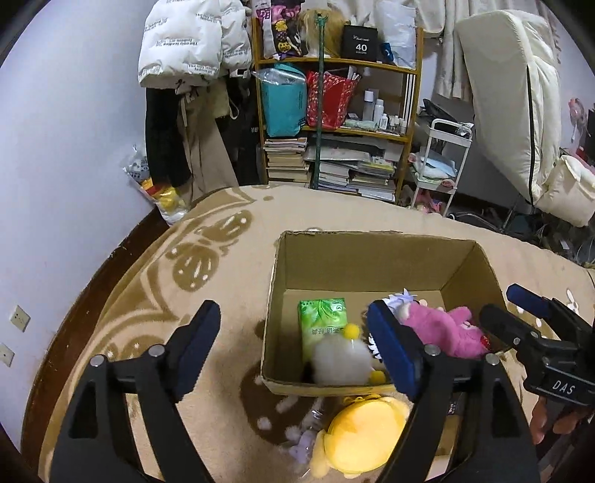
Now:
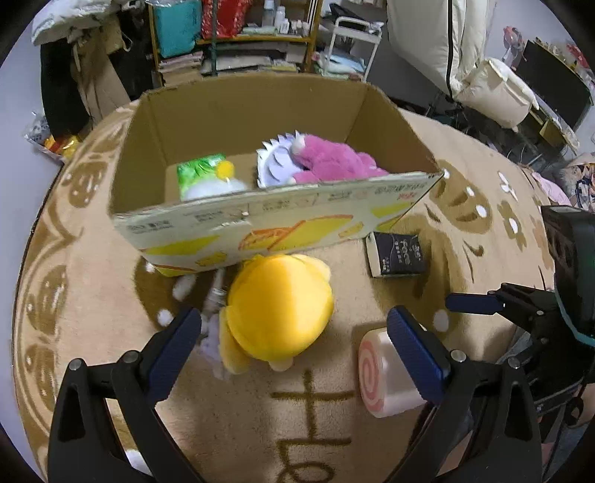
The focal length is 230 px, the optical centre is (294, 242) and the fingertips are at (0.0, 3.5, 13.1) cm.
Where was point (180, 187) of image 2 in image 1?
[302, 325]
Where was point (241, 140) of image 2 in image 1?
[354, 286]
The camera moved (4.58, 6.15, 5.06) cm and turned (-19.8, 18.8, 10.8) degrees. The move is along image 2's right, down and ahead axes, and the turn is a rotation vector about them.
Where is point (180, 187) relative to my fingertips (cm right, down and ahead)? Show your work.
Same point in image 1: (302, 325)
Lens distortion: too large to triangulate
Estimated depth ≈ 19.3 cm
Right of the camera ≈ -10.7 cm
Down from the camera ≈ -5.2 cm
Offset = (right, down, depth) − fingertips = (-10.7, -5.2, 19.3) − (0.0, 3.5, 13.1) = (-10.7, -8.7, 6.2) cm
Between the fingers? no
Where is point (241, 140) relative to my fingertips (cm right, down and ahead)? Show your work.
Same point in image 1: (354, 286)
Lens distortion: too large to triangulate
Estimated depth ≈ 24.1 cm
Right of the camera ≈ -6.1 cm
Down from the camera ≈ -11.7 cm
Offset = (right, down, depth) − fingertips = (-6.1, -11.7, 24.1) − (0.0, 3.5, 13.1) = (-6.1, -15.2, 11.0) cm
Between the fingers? no
